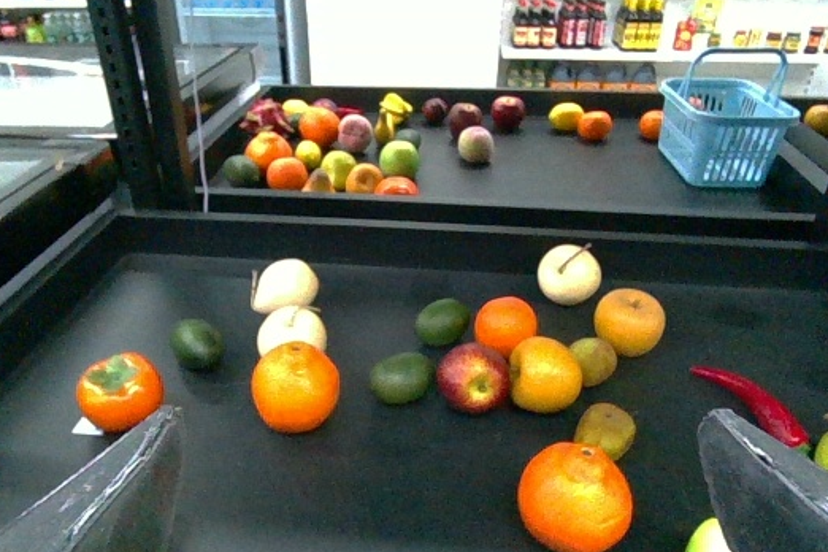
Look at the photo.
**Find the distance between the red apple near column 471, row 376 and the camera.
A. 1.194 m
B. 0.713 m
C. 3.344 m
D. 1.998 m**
B. 0.713 m

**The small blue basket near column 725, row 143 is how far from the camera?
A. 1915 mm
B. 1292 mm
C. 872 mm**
B. 1292 mm

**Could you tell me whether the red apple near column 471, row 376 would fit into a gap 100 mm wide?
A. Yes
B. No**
A. Yes

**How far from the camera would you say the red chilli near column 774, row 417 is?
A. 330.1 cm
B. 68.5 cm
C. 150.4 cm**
B. 68.5 cm

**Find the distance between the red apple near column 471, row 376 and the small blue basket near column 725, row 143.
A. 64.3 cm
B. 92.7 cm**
B. 92.7 cm

